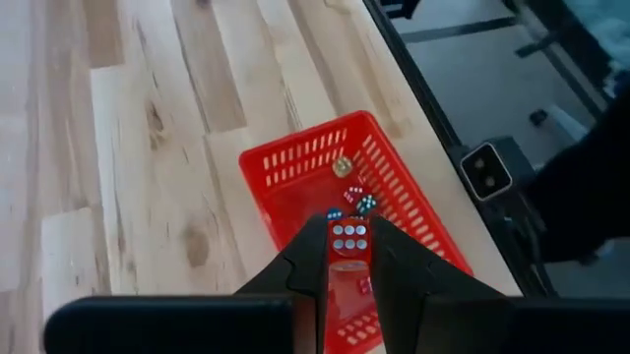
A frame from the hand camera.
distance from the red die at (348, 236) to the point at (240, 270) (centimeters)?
about 18.1 centimeters

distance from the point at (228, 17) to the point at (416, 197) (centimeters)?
about 29.2 centimeters

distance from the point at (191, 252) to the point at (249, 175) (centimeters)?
about 8.1 centimeters

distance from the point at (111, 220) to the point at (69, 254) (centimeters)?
about 3.6 centimeters

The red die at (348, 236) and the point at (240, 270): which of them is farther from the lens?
the point at (240, 270)

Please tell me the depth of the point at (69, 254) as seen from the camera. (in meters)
about 0.241 meters

